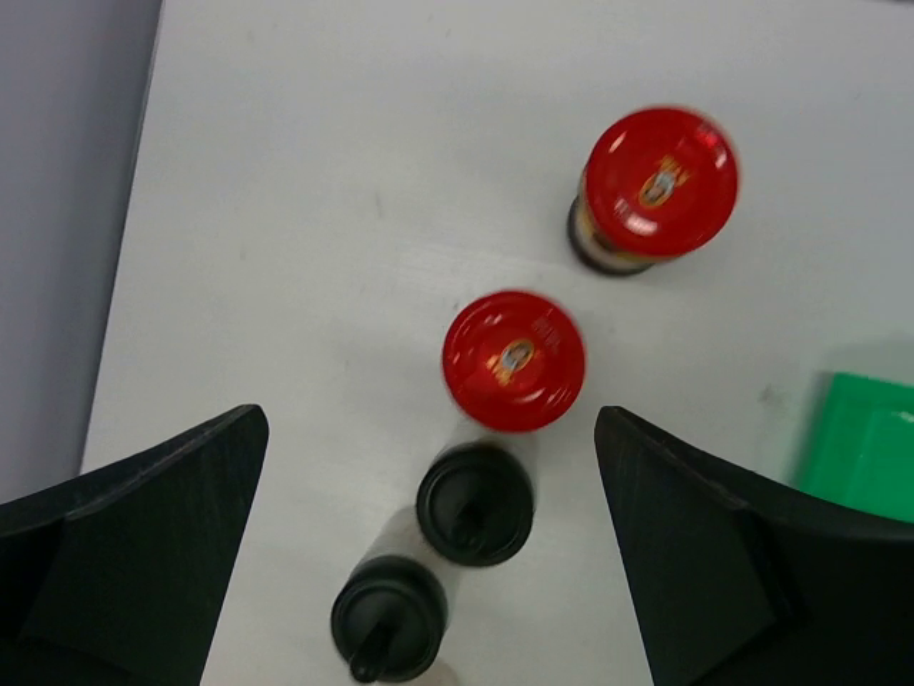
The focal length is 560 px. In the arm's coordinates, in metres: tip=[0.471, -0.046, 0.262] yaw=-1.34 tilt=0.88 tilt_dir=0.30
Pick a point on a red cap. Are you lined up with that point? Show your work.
Red cap: pixel (511, 356)
Where the gripper would land if lowered straight down: (461, 388)
Error right in the picture ~ 0.023 m
Error up in the picture ~ 0.014 m
Picture right, in the arm's axes = (cos(yaw), sin(yaw)) = (cos(-1.34), sin(-1.34)) = (0.229, -0.973)
Picture up, in the arm's axes = (-sin(yaw), cos(yaw)) = (0.973, 0.229)
Move = error right * picture right + error up * picture up = 0.023 * (0.229, -0.973) + 0.014 * (0.973, 0.229) = (0.019, -0.019) m
Target = tip + move = (0.471, -0.046) + (0.019, -0.019) = (0.490, -0.065) m
Length of the move = sqrt(0.019**2 + (-0.019)**2) = 0.027 m
Lined up (within 0.02 m)? 0.027 >= 0.02, so no
